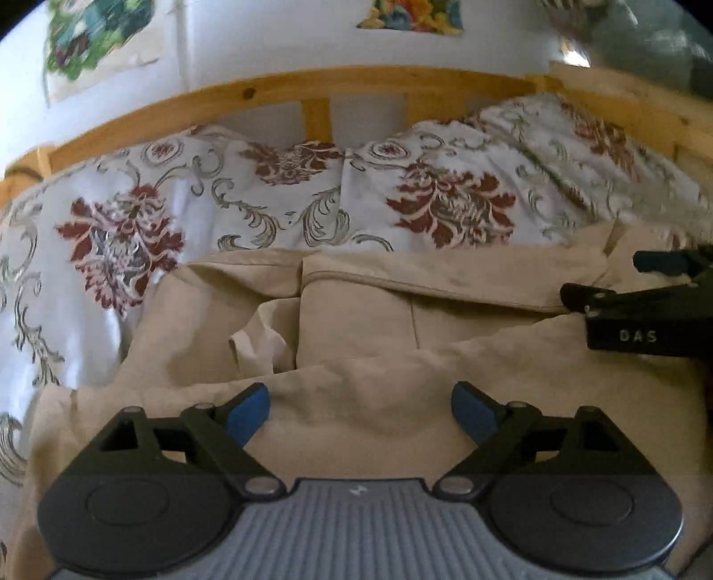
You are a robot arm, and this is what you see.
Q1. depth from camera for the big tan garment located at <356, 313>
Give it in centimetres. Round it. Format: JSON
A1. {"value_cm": 19}

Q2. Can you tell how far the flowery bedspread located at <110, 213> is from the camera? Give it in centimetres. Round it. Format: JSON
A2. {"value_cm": 27}

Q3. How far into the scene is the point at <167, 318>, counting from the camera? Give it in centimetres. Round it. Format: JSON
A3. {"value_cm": 21}

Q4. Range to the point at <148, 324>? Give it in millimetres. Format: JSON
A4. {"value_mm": 206}

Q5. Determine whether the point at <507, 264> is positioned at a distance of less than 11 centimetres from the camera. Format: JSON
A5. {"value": false}

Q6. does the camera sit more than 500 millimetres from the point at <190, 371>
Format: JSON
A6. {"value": false}

